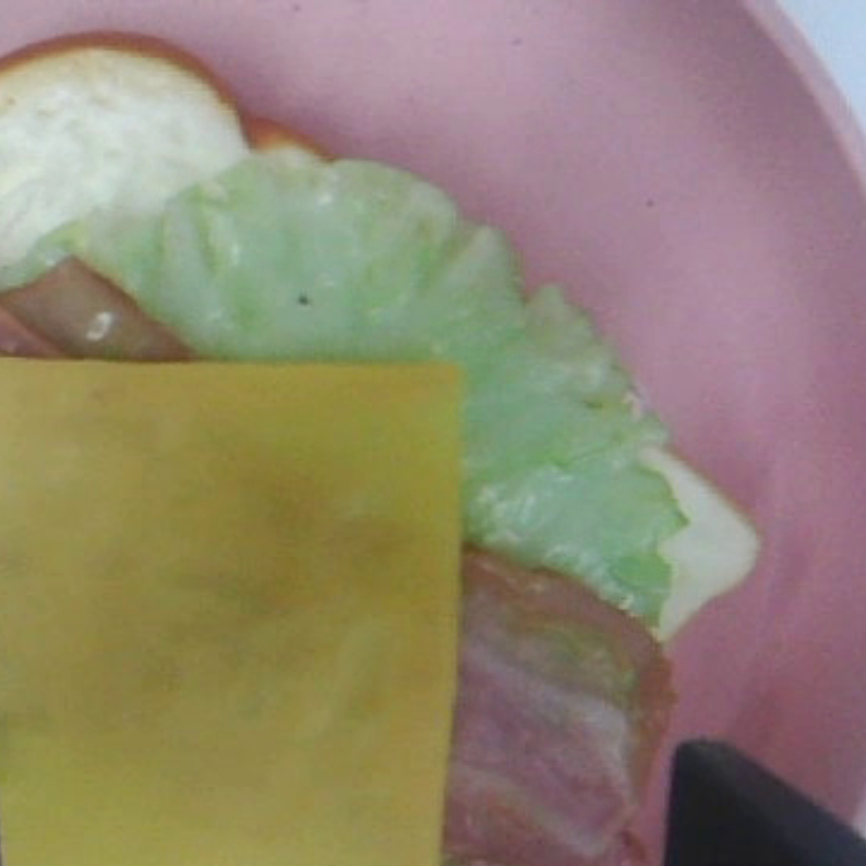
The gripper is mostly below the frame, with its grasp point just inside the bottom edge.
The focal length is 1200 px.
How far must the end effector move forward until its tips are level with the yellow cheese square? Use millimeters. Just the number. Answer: 35
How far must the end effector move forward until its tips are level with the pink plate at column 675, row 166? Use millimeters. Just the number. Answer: 87
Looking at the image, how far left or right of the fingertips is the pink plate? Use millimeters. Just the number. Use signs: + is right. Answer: 56
